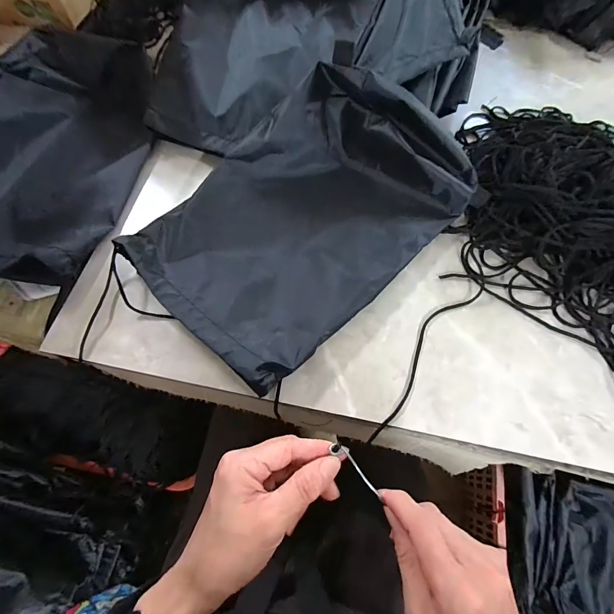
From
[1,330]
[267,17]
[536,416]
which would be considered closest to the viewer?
[536,416]

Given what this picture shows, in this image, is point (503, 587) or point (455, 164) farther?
point (455, 164)

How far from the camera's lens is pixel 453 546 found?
0.21 m

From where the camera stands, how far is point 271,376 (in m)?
0.33

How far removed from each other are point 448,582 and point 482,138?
543 mm

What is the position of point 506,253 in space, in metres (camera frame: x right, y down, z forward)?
(0.256, -0.069, 0.425)

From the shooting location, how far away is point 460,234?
1.426 feet

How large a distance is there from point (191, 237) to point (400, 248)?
0.875ft

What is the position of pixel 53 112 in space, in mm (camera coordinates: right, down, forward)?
(-391, -299, 511)

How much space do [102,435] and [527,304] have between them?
0.83 metres

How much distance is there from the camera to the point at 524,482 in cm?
63.9

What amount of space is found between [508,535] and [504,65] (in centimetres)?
87.9

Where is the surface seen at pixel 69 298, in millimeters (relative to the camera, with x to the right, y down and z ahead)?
(-291, -10, 406)

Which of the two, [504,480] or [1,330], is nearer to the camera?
[1,330]

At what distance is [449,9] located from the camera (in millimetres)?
454

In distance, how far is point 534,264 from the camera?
0.41 metres

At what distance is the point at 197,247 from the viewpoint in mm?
428

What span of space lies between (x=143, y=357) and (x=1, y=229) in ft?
0.98

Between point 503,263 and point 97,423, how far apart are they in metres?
0.84

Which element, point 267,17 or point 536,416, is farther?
point 267,17

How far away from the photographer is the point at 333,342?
0.38m

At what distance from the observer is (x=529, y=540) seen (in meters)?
0.64

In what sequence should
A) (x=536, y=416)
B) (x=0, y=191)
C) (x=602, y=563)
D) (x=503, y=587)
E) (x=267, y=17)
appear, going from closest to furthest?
(x=503, y=587) → (x=536, y=416) → (x=0, y=191) → (x=267, y=17) → (x=602, y=563)
